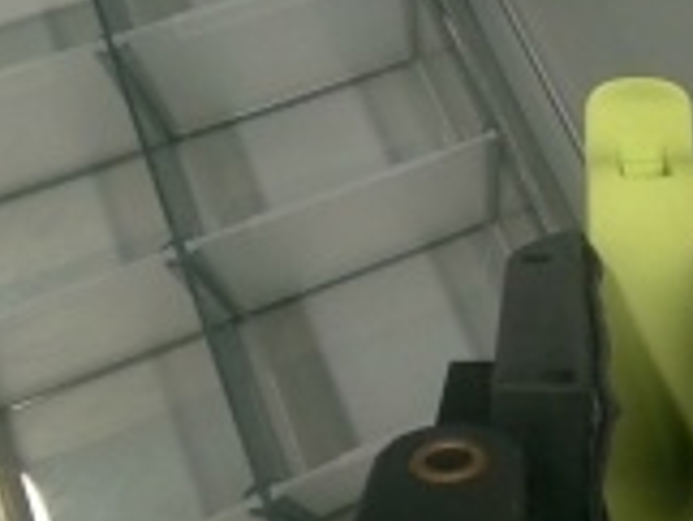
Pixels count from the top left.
Q: What's the range from the camera to the open compartment box near (303, 226), in cm? It may not be in the frame, in which case answer "null".
A: 18.7 centimeters from the camera.
Q: Need depth of the point at (665, 148) from the camera. [cm]
A: 8.9 centimeters, roughly.
